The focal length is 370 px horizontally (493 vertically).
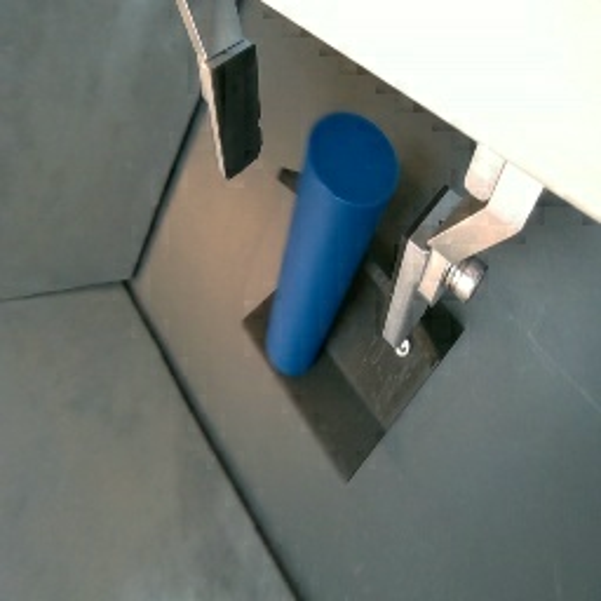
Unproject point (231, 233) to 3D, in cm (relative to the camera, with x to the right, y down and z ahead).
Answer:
(-5.8, -4.6, 33.8)

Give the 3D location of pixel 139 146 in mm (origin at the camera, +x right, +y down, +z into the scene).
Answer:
(-150, -112, 355)

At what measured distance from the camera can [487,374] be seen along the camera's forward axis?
0.232m

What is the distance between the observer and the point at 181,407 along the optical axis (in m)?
0.377

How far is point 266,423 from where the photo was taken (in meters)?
0.332

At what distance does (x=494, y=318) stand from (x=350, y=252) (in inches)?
4.69

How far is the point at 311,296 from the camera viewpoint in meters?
0.195

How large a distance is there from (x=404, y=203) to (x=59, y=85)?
0.313m

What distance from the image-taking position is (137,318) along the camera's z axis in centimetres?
41.3

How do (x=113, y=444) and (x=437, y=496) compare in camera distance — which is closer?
(x=437, y=496)

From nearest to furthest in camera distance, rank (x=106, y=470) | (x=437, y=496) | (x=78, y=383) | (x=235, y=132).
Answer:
(x=235, y=132) < (x=437, y=496) < (x=106, y=470) < (x=78, y=383)

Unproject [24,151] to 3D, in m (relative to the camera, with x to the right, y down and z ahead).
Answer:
(-0.261, -0.109, 0.352)

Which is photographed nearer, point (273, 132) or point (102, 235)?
point (273, 132)

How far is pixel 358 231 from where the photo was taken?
0.156 meters

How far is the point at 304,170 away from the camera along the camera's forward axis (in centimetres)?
15.7

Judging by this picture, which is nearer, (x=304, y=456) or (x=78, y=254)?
(x=304, y=456)

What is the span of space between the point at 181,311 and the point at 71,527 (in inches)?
7.09

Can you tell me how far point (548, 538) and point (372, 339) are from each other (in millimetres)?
139

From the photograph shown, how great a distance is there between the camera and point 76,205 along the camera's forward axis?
14.86 inches

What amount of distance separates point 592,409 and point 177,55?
363 millimetres

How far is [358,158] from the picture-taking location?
15.3cm

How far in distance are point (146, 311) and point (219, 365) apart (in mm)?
116

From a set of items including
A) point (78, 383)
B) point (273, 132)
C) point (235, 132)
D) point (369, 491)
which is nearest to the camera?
point (235, 132)
